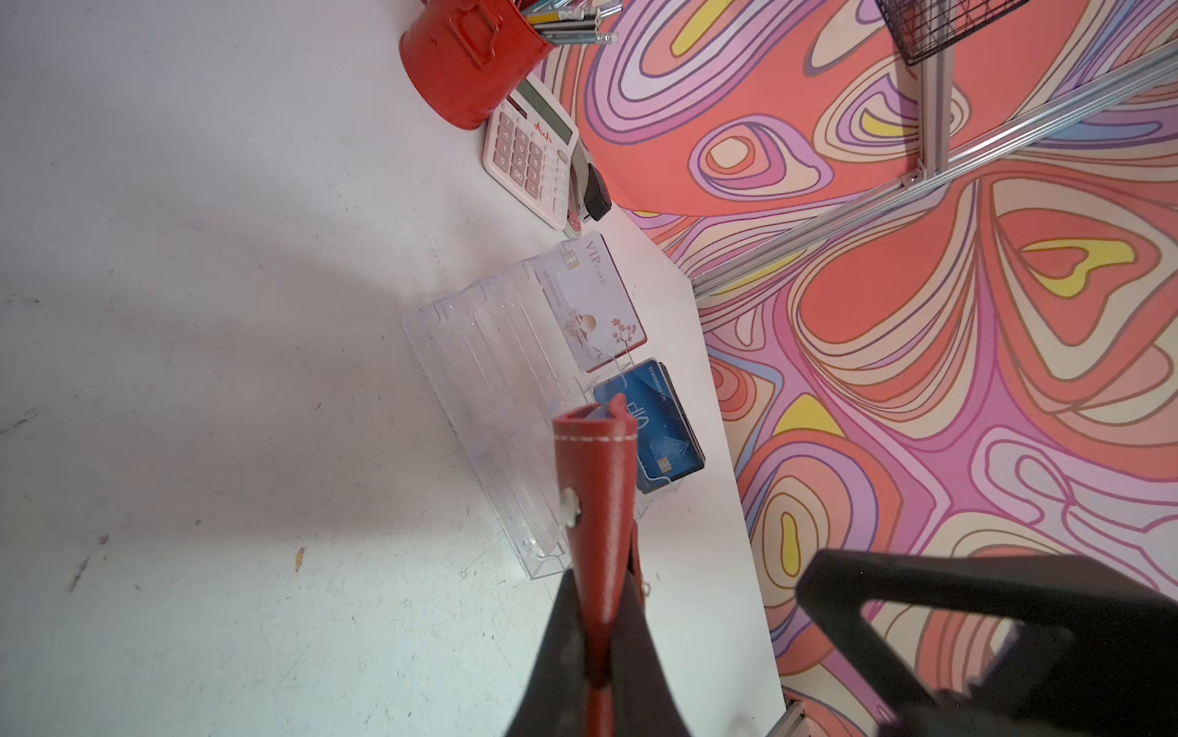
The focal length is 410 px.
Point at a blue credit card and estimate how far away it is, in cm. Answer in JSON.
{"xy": [669, 446], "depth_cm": 32.1}
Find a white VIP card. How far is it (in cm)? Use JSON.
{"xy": [578, 274], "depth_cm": 31.1}
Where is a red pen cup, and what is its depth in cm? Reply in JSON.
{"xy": [472, 47], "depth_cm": 33.9}
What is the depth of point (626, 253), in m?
0.650
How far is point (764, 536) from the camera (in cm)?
73.7
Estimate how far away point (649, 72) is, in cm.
55.2
